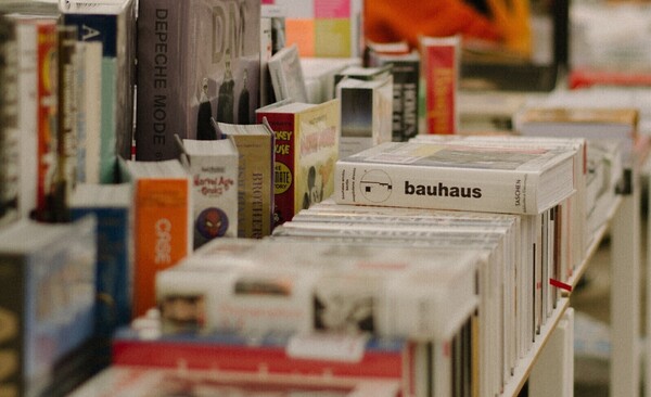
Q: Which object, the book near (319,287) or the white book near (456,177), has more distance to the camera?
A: The white book
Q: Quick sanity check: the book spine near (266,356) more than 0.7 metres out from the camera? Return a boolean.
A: True
